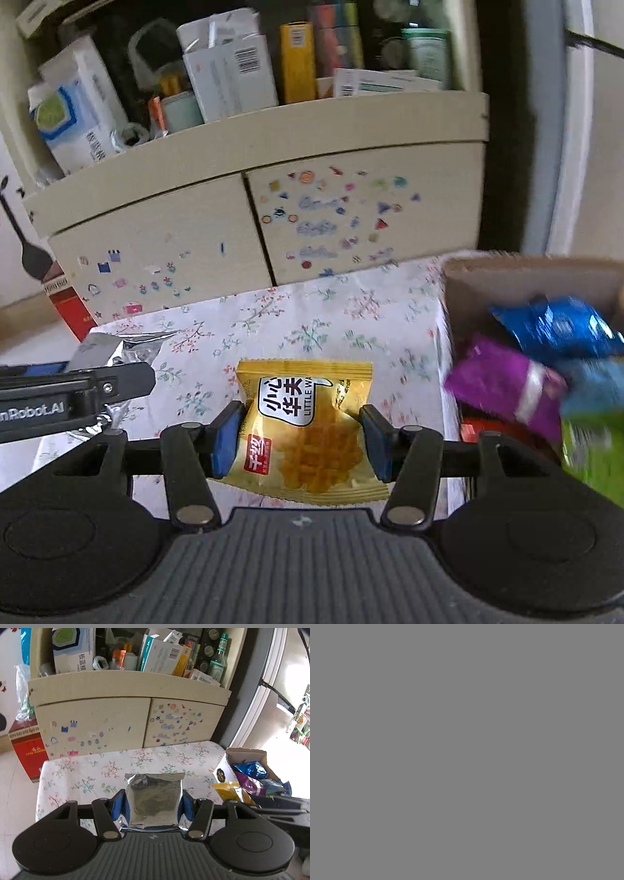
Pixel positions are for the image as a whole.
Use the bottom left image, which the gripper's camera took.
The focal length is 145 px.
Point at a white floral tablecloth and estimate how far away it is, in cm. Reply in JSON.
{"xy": [97, 771], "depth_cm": 31.1}
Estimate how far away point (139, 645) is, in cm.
27.4
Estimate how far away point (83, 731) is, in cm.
29.8
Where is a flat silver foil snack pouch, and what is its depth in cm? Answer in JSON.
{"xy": [155, 799], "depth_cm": 11.9}
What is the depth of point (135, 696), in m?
0.29
